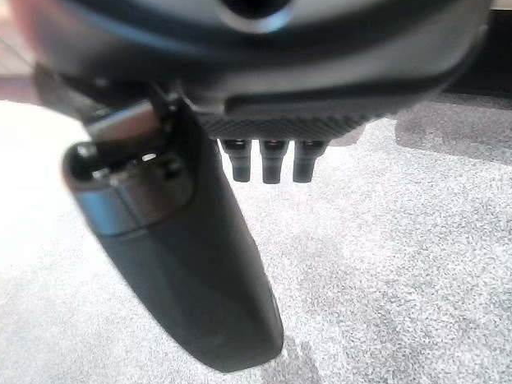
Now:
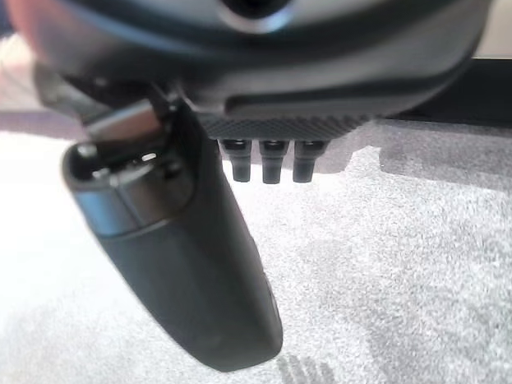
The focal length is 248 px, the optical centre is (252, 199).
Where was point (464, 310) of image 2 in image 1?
[485, 294]
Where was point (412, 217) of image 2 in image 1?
[430, 194]
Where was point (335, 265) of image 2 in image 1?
[342, 243]
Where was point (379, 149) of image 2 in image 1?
[395, 121]
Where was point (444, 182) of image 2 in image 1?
[465, 157]
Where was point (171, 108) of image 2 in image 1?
on the gripper
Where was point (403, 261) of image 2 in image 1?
[418, 241]
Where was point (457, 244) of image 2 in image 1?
[479, 224]
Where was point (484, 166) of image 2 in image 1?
[509, 142]
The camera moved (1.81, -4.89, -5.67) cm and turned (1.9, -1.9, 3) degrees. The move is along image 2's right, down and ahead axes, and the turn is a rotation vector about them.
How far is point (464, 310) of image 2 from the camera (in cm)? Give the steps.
In image 1: (485, 294)
Lens distortion: small
Without the rotation = (485, 294) rotated by (-1.9, 1.9, -3) degrees = (509, 294)
Parallax in x = 509 - 464 = 45 px
Pixels from centre = 509 - 252 = 257 px
Depth = (focal length × move right - pixels from centre × move ahead) / parallax = (248 × 1.81 - 257 × (-5.67)) / 45 = (448.88 - (-1457.19)) / 45 = 1906.07 / 45 = 42.4 cm
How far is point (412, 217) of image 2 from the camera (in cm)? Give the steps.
In image 1: (430, 194)
Lens distortion: small
Without the rotation = (430, 194) rotated by (-1.9, 1.9, -3) degrees = (442, 192)
Parallax in x = 442 - 412 = 30 px
Pixels from centre = 442 - 252 = 190 px
Depth = (focal length × move right - pixels from centre × move ahead) / parallax = (248 × 1.81 - 190 × (-5.67)) / 30 = (448.88 - (-1077.3)) / 30 = 1526.18 / 30 = 50.9 cm
